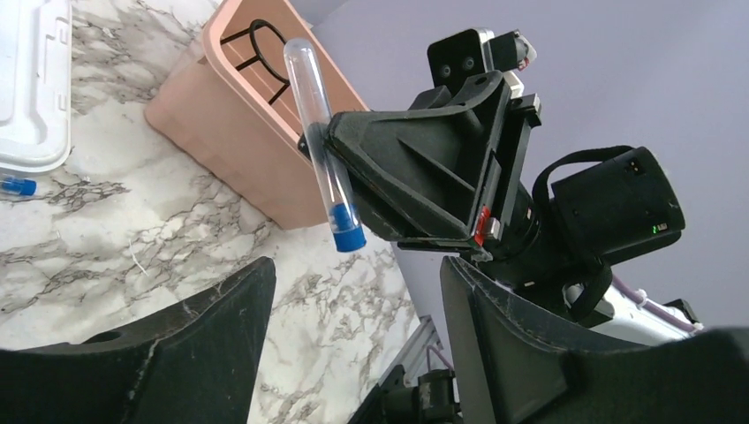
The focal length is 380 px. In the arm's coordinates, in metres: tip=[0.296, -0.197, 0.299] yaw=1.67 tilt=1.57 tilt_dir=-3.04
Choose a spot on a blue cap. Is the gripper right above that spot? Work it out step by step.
Blue cap: pixel (350, 237)
Where the gripper would land: (21, 388)
Error right in the image ≈ -0.005 m (measured parallel to the ground, though from here the point appears right of the landing spot)
Error up in the image ≈ 0.011 m
Image right, in the arm's axes = (cos(yaw), sin(yaw)) = (cos(1.67), sin(1.67)) = (-0.099, 0.995)
Image up, in the arm's axes = (-sin(yaw), cos(yaw)) = (-0.995, -0.099)
Move = error right · image right + error up · image up = -0.005 · (-0.099, 0.995) + 0.011 · (-0.995, -0.099) = (-0.010, -0.006) m
Target = tip + move = (0.296, -0.197) + (-0.010, -0.006) = (0.286, -0.203) m
Distance to move = √((-0.010)² + (-0.006)²) = 0.012 m
Lined up (within 0.02 m)? 0.012 < 0.02, so yes
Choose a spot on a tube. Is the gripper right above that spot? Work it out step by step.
Tube: pixel (316, 124)
Where the gripper would land: (21, 388)
Error right in the image ≈ -0.039 m (measured parallel to the ground, though from here the point appears right of the landing spot)
Error up in the image ≈ 0.040 m
Image right, in the arm's axes = (cos(yaw), sin(yaw)) = (cos(1.67), sin(1.67)) = (-0.099, 0.995)
Image up, in the arm's axes = (-sin(yaw), cos(yaw)) = (-0.995, -0.099)
Move = error right · image right + error up · image up = -0.039 · (-0.099, 0.995) + 0.040 · (-0.995, -0.099) = (-0.036, -0.043) m
Target = tip + move = (0.296, -0.197) + (-0.036, -0.043) = (0.260, -0.240) m
Distance to move = √((-0.036)² + (-0.043)²) = 0.056 m
Lined up (within 0.02 m)? 0.056 ≥ 0.02, so no
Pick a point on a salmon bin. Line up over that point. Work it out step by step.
Salmon bin: pixel (211, 124)
Where the gripper would land: (21, 388)
Error right in the image ≈ 0.011 m
Error up in the image ≈ 0.254 m
Image right, in the arm's axes = (cos(yaw), sin(yaw)) = (cos(1.67), sin(1.67)) = (-0.099, 0.995)
Image up, in the arm's axes = (-sin(yaw), cos(yaw)) = (-0.995, -0.099)
Move = error right · image right + error up · image up = 0.011 · (-0.099, 0.995) + 0.254 · (-0.995, -0.099) = (-0.254, -0.014) m
Target = tip + move = (0.296, -0.197) + (-0.254, -0.014) = (0.042, -0.211) m
Distance to move = √((-0.254)² + (-0.014)²) = 0.254 m
Lined up before moving (within 0.02 m)? 0.254 ≥ 0.02, so no
